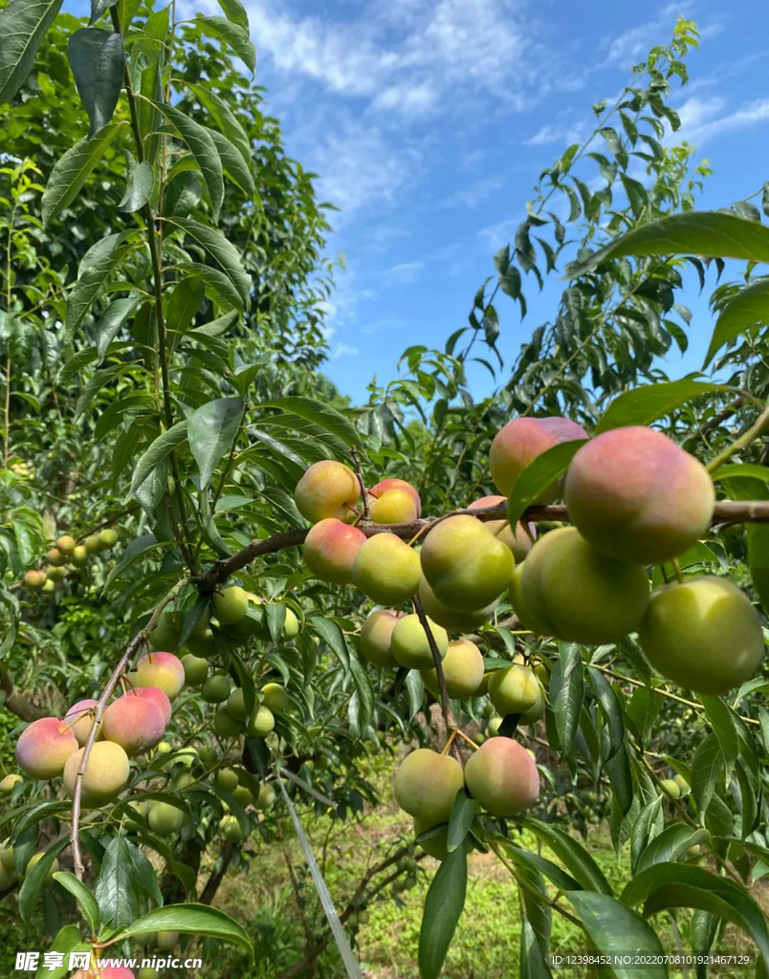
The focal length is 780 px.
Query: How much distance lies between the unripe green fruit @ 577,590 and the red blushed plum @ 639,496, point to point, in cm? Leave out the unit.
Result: 4.3
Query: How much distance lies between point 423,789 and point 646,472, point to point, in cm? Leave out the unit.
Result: 19.6
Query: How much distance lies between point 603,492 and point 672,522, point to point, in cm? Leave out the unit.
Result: 2.5
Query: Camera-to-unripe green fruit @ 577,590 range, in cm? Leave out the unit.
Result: 26.8
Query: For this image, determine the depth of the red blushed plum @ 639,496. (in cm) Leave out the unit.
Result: 24.4
